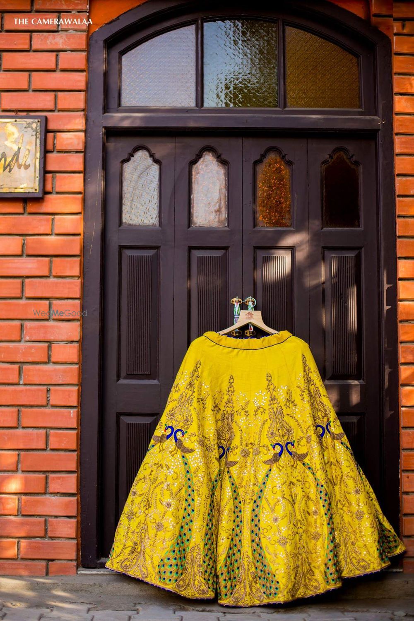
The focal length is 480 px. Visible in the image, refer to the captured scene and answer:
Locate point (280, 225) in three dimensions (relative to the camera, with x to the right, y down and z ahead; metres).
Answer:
(0.41, -0.48, 2.69)

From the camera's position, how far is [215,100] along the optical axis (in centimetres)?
271

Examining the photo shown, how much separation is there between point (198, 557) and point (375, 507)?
3.00 feet

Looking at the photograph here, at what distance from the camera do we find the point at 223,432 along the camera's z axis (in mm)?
2326

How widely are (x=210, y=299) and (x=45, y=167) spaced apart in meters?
1.13

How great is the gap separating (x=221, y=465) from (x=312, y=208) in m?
1.47

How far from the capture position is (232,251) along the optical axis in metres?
2.65

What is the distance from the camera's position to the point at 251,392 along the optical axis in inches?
92.0

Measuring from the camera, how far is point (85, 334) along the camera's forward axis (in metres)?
2.54

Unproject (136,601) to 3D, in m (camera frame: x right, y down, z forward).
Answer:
(-0.34, 1.40, 2.31)

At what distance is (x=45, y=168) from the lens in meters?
2.55

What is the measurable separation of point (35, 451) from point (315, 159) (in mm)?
2191

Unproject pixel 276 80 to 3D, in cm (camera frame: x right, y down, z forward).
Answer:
(40, -130, 272)

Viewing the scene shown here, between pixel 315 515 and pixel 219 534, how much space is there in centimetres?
44

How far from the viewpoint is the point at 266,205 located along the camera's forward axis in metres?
2.70

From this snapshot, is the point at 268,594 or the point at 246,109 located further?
the point at 246,109

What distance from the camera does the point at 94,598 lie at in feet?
7.64

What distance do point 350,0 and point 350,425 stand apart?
7.74 feet

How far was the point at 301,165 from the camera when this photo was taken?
270 cm

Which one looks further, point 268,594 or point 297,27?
point 297,27

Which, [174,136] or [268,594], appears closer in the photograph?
[268,594]
